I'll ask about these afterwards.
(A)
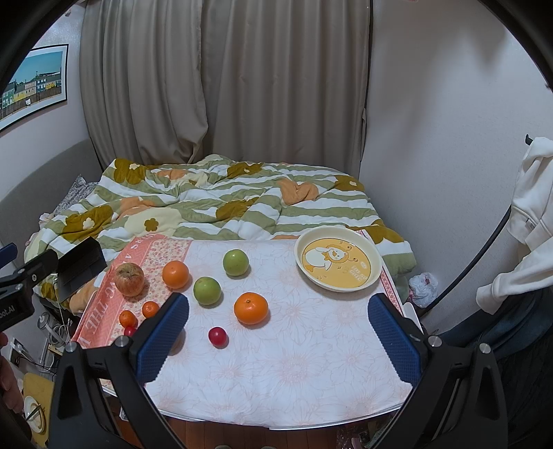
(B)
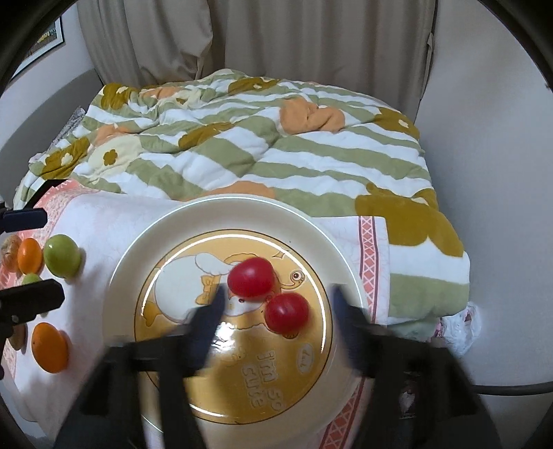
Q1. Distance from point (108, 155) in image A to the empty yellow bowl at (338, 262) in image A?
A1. ~1.82 metres

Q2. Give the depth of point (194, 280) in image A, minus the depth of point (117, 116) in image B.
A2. -0.25 metres

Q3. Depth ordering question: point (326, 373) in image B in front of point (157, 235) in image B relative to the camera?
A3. yes

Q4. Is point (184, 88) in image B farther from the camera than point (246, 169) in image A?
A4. no

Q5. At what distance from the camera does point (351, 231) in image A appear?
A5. ~0.51 metres

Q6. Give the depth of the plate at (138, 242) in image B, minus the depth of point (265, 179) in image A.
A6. -1.04 metres

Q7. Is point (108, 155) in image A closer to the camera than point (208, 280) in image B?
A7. no

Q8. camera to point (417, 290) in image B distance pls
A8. ~0.27 metres

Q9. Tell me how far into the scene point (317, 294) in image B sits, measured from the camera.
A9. ~0.16 metres

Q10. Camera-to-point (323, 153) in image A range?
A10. ~1.54 metres

